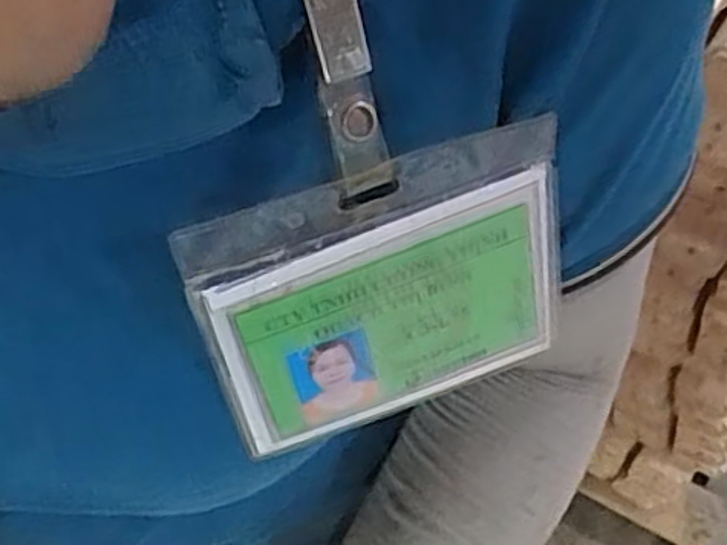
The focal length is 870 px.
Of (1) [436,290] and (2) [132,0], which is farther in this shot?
(1) [436,290]

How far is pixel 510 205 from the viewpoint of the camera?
0.766 ft

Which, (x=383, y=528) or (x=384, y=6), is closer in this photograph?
(x=384, y=6)

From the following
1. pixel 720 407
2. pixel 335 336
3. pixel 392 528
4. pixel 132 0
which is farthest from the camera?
pixel 720 407

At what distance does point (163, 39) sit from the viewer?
0.613 ft

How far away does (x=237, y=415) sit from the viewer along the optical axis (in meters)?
0.24

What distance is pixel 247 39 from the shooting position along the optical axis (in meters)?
0.18

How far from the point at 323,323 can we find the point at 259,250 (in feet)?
0.10

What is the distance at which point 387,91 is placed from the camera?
0.20 metres

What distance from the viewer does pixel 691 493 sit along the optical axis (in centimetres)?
123.0

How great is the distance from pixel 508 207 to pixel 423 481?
160 mm

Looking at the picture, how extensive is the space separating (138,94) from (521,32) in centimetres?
8.7

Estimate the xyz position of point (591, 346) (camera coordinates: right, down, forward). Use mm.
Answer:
(91, 30, 351)

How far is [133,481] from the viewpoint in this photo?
258mm

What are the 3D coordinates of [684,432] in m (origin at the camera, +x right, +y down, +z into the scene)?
(0.379, 0.189, 1.033)

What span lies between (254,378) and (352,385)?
0.097 feet

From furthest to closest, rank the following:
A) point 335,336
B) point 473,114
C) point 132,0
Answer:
point 335,336
point 473,114
point 132,0

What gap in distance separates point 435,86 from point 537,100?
0.03 meters

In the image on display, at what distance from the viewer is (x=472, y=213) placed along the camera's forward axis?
0.23 meters

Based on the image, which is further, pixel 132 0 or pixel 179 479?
pixel 179 479

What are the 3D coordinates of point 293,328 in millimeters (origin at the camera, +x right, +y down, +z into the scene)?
(-19, 15, 230)

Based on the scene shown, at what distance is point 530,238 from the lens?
0.24 meters

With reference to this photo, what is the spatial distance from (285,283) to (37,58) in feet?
0.27
